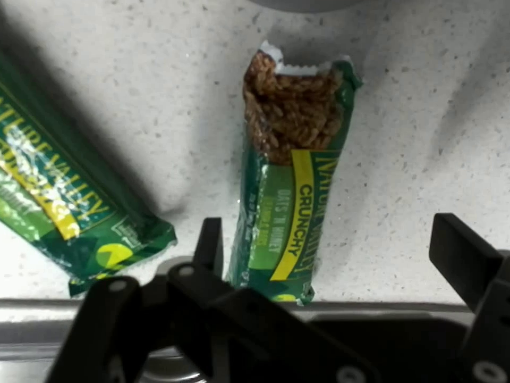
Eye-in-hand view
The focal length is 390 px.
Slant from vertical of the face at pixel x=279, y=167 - 83°
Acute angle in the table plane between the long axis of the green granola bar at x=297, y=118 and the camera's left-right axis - 84°
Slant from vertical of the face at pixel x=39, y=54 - 90°
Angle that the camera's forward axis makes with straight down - 34°
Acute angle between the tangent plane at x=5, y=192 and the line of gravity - 86°
